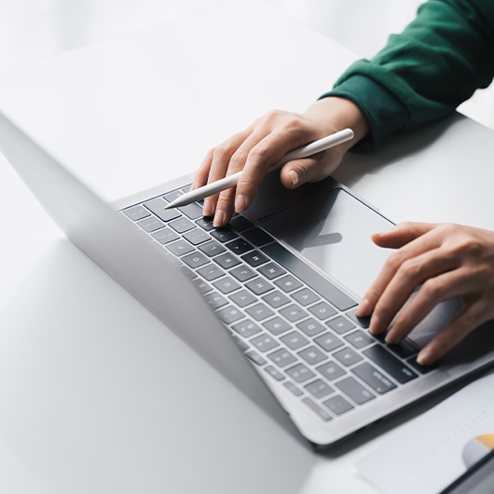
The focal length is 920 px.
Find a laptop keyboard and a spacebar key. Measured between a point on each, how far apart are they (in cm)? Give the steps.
Laptop keyboard: pixel (280, 310), depth: about 66.2 cm
Spacebar key: pixel (309, 276), depth: about 69.3 cm
Difference across the image: about 3.3 cm
Depth difference = 69.3 - 66.2 = 3.1 cm
Total distance = sqrt(difference across the image^2 + depth difference^2) = sqrt(3.3^2 + 3.1^2) = 4.5 cm
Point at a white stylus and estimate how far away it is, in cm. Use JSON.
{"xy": [284, 160], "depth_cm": 78.2}
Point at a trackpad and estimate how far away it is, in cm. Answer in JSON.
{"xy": [335, 237], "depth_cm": 73.4}
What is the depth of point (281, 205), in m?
0.771
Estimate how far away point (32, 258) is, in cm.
71.9
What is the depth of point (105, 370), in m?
0.636
